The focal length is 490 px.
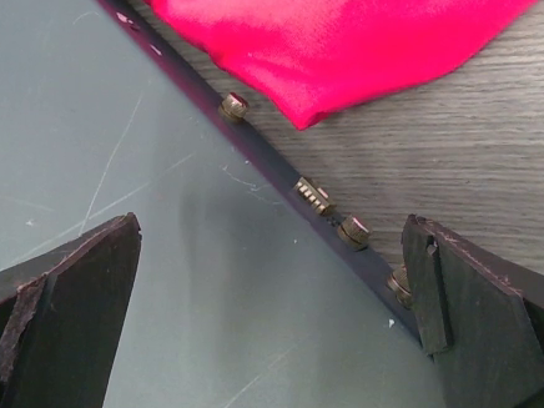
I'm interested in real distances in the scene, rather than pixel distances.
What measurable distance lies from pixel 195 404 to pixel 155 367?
2.0cm

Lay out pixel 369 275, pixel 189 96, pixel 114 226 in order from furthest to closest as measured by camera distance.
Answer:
pixel 189 96 > pixel 369 275 > pixel 114 226

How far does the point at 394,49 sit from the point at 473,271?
0.100 meters

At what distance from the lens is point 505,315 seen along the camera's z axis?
85mm

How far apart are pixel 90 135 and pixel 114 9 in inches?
2.16

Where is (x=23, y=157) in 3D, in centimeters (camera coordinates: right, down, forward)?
(-11.0, -2.1, 21.5)

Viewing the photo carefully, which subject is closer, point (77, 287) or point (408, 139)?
point (77, 287)

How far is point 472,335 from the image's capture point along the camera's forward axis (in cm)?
10.0

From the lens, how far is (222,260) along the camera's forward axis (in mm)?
170

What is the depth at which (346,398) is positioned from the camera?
15.1 centimetres

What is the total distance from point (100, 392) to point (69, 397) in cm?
1.9

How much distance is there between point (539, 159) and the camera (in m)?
0.162

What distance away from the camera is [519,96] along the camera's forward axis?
164 millimetres

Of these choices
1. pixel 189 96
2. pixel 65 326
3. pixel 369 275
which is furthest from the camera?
pixel 189 96

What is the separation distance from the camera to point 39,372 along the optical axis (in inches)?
3.59

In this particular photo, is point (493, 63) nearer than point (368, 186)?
Yes

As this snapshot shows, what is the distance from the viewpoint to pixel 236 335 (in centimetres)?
16.7

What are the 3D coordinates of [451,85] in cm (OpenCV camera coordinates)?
(6.5, -4.3, 17.4)

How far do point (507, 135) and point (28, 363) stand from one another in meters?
0.156

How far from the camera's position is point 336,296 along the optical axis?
15.2 centimetres

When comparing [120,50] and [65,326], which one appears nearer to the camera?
[65,326]

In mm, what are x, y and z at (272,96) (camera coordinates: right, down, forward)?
(0, -41, 185)

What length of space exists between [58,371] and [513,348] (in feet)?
0.279
